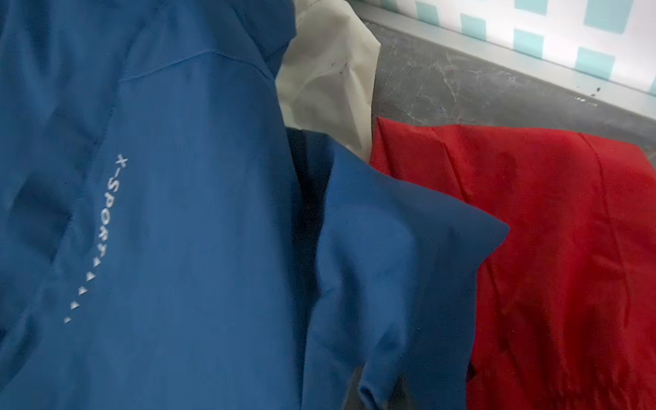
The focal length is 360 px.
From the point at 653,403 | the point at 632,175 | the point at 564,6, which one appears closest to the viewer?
the point at 653,403

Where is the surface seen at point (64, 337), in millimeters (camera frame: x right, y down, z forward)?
(-154, 73, 241)

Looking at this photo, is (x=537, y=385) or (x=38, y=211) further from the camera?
(x=38, y=211)

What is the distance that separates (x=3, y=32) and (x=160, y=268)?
192 mm

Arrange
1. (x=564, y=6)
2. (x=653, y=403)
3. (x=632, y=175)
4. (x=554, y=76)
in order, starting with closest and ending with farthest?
(x=653, y=403) → (x=632, y=175) → (x=564, y=6) → (x=554, y=76)

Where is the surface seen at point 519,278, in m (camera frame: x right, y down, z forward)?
(0.104, 0.037, 0.181)

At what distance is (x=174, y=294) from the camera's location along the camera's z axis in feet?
0.634

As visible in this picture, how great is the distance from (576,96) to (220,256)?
0.294m

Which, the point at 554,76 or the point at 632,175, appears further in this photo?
the point at 554,76

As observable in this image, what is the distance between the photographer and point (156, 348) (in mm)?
198

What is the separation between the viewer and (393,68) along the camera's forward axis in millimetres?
358

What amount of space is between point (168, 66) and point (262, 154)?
93 mm

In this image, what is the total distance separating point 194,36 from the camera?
21.0cm

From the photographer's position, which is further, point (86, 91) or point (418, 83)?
point (418, 83)

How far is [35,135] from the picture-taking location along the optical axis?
0.257 m

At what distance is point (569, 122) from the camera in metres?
0.255

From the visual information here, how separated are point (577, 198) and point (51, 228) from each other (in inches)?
12.54

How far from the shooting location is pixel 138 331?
0.209m

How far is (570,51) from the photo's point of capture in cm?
28.8

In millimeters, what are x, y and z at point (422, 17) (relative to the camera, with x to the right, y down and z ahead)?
(112, -207, 399)

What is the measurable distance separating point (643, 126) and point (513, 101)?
0.317ft

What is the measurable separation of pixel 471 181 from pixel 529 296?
7.9 cm

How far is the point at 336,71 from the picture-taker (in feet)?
1.017
